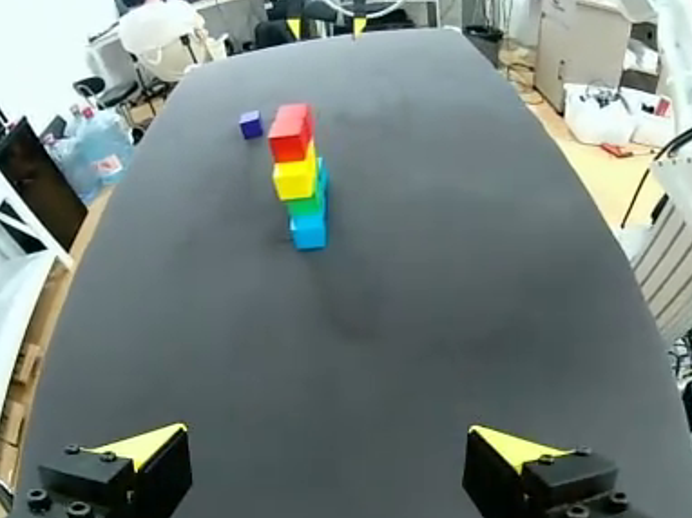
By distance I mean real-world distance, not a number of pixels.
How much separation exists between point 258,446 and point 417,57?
2.427 ft

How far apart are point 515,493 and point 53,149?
2.380 metres

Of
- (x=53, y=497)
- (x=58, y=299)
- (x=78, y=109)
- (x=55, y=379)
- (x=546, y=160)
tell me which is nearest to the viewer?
(x=53, y=497)

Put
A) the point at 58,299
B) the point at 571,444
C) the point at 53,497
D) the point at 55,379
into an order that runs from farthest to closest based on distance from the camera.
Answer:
the point at 58,299
the point at 55,379
the point at 571,444
the point at 53,497

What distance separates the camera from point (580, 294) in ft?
1.064

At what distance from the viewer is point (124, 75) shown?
2.547m

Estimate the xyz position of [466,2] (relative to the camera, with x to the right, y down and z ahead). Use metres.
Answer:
(0.962, -2.032, 2.402)

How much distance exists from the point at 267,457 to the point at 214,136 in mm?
508

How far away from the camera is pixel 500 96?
569 millimetres

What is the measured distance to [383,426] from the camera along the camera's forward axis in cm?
27.6

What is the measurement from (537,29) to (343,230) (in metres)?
2.526

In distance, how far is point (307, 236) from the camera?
38.7 centimetres

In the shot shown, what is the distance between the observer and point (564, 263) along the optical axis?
349 mm

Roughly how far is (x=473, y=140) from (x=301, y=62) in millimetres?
445

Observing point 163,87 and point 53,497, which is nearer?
point 53,497

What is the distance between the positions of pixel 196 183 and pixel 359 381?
14.48 inches

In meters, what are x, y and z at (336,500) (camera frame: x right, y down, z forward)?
(-0.005, 0.178, 0.241)

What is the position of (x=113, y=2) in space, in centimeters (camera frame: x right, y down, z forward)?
(-193.3, -228.8, 227.7)

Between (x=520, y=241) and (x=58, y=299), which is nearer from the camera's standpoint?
(x=520, y=241)

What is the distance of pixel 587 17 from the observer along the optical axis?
1371mm

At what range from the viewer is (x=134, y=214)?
19.24 inches

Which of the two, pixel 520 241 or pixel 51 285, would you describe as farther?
pixel 51 285

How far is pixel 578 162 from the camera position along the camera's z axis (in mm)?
1604
